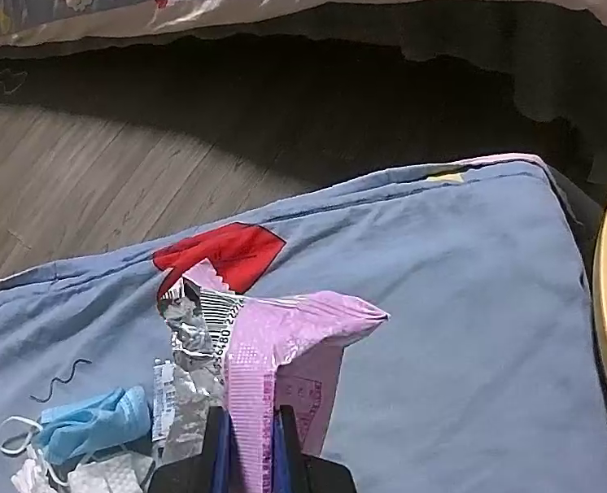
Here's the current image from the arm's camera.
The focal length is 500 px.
the blue cartoon sheet @ (461, 342) or the pink wrapper @ (270, 390) in front: pink wrapper
Euclidean the blue cartoon sheet @ (461, 342)–the spot at (582, 26) (centimetres): 31.9
straight-line distance the pink wrapper @ (270, 390) to the spot at (432, 19) (centimetres): 45.3
